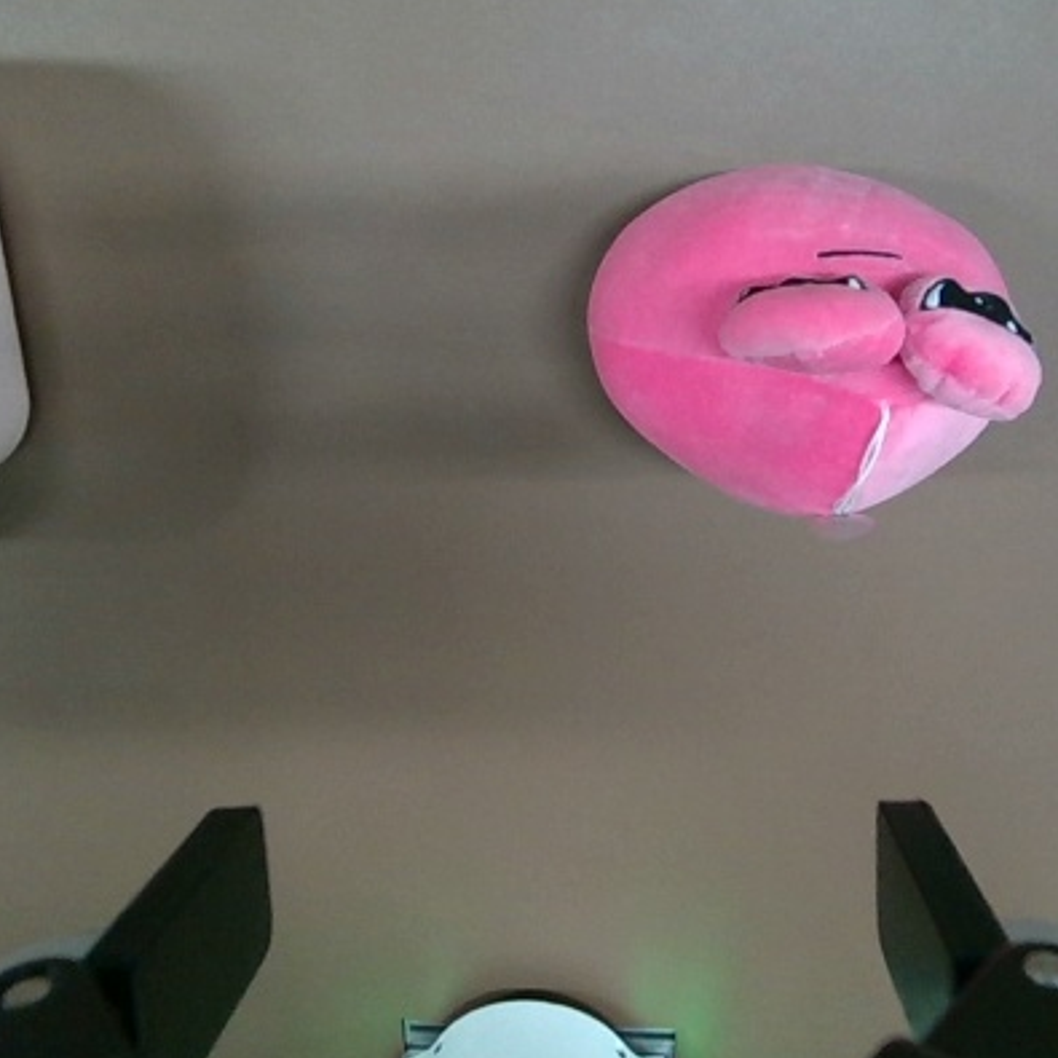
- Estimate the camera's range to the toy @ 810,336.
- around 33.1 centimeters
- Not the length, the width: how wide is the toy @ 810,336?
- around 15.7 centimeters
